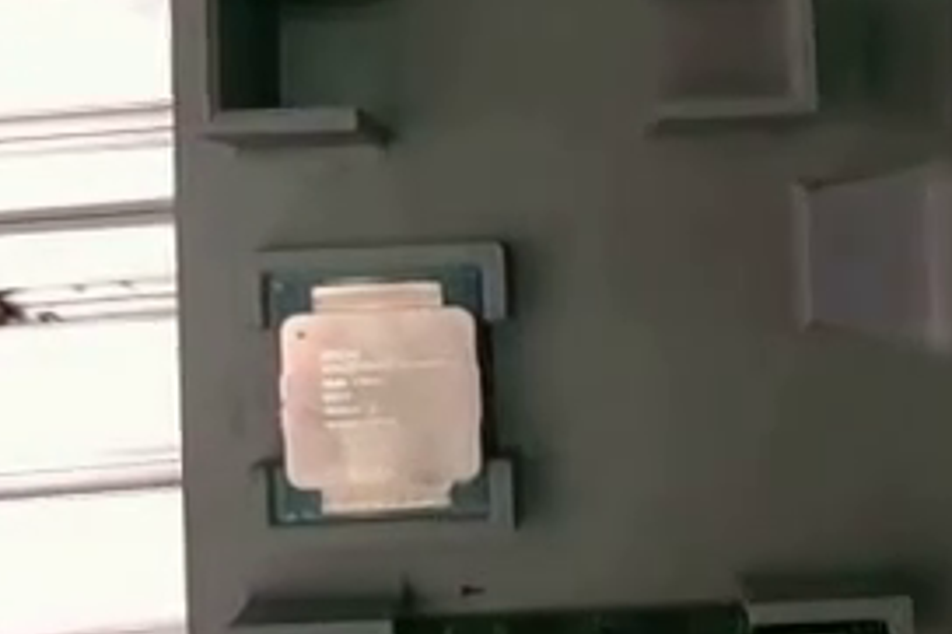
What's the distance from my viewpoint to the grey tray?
Roughly 32.0 centimeters.
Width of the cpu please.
Looks like 4.4 centimeters.
